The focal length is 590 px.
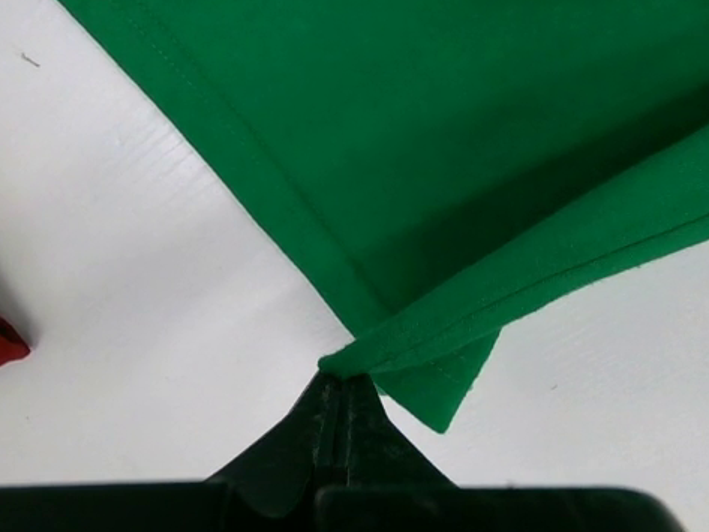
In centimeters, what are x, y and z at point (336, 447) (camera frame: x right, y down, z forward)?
(-0.3, 2.8, 9.0)

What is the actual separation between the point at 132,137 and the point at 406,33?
10.0 centimetres

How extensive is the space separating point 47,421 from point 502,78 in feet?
0.792

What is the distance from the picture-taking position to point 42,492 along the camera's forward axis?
33mm

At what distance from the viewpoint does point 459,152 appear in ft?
0.676

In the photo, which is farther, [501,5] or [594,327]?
[594,327]

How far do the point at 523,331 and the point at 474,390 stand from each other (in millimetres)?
34

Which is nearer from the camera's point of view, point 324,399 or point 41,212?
point 324,399

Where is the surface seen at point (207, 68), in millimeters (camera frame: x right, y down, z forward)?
(-49, -65, 200)

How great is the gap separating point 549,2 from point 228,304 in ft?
0.509

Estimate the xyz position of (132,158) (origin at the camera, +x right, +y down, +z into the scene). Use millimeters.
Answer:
(-79, -38, 213)

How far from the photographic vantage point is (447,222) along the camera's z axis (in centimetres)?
21.6

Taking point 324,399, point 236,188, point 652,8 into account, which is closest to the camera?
point 324,399

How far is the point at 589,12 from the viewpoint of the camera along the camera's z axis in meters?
0.185

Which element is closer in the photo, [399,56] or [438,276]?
[399,56]

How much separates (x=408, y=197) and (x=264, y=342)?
8.4 cm

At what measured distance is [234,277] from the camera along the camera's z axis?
0.229 metres

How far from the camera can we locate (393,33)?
0.192 metres

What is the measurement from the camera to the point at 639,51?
7.39 inches

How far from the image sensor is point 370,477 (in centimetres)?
7.6

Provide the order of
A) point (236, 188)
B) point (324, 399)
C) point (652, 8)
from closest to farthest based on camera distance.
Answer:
point (324, 399) < point (652, 8) < point (236, 188)

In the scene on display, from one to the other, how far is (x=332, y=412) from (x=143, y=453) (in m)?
0.198

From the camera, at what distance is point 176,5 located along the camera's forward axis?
0.193 meters
